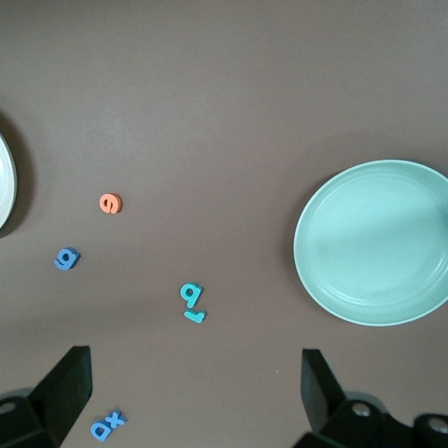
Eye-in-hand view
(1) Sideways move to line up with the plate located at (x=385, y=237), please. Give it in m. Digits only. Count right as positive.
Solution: 0.206
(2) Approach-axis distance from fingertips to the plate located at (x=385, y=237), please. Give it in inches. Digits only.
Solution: 10.4
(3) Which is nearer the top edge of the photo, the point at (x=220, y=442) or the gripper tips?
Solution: the gripper tips
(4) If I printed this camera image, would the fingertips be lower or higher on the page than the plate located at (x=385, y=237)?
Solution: lower
